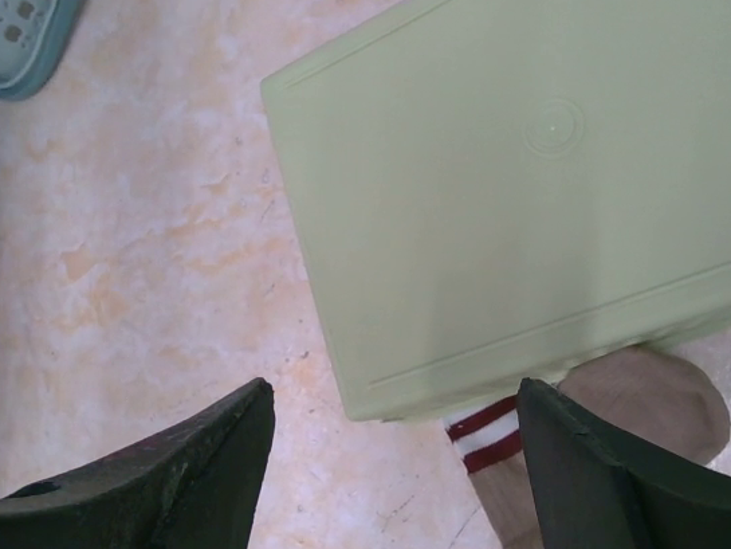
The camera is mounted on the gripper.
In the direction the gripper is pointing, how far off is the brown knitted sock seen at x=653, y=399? 7cm
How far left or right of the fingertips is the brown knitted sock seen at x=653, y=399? Right by 13cm
